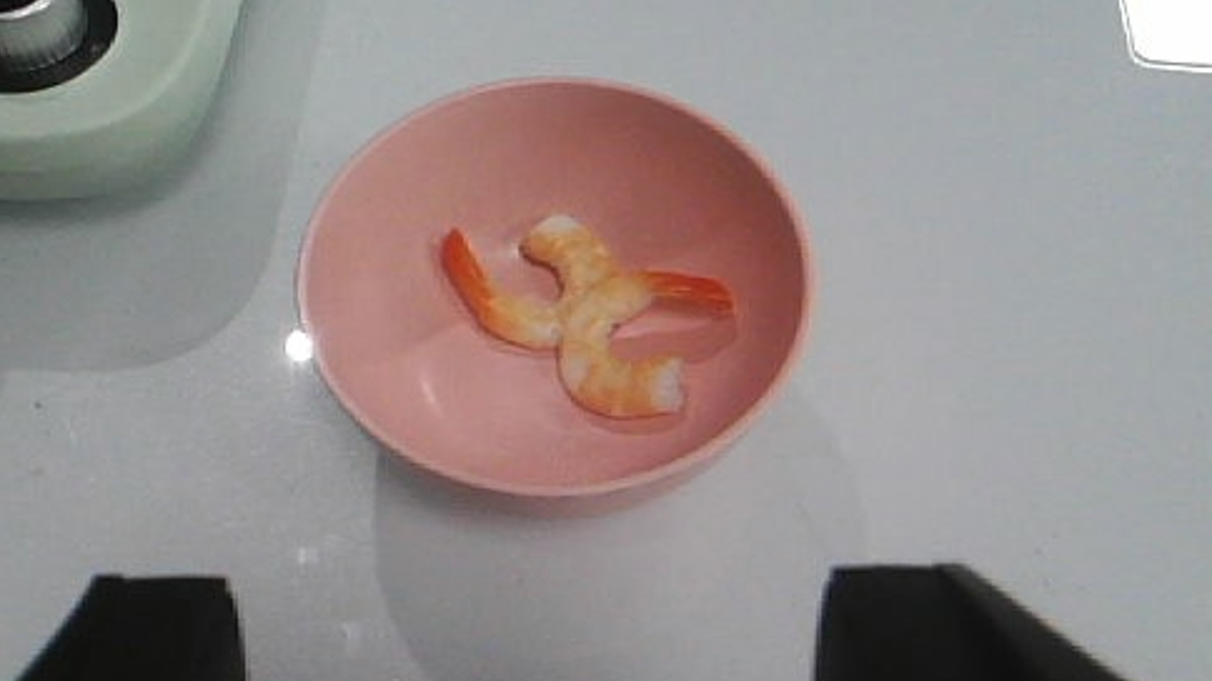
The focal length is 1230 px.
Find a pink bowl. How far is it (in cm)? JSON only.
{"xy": [502, 156], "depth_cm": 36.6}
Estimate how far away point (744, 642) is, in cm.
32.6
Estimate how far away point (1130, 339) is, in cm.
37.3
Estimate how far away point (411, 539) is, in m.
0.346
